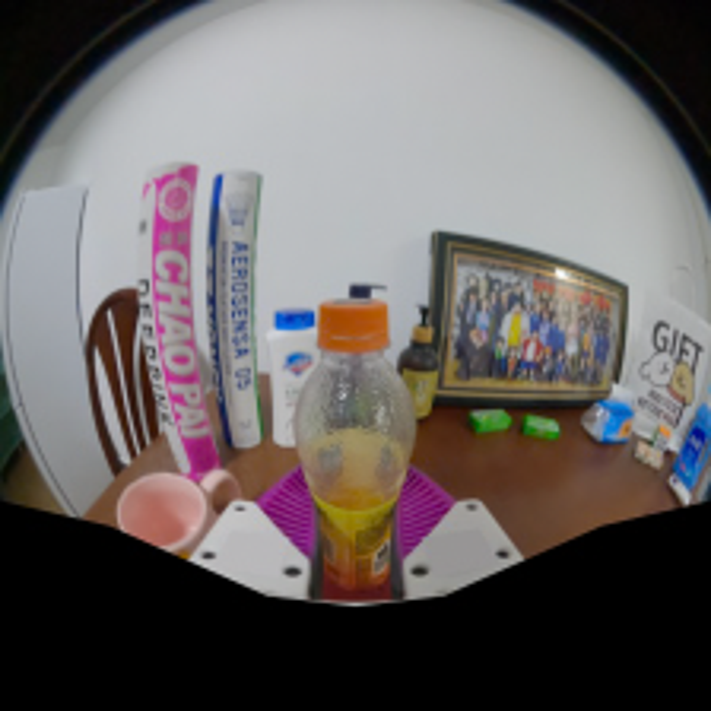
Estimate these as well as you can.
front-most of the wooden table at pixel 541,477, the pink cup at pixel 163,509: The pink cup
front-most of the white jar at pixel 293,366, pixel 128,338: The white jar at pixel 293,366
front-most of pixel 318,160, pixel 204,452: Pixel 204,452
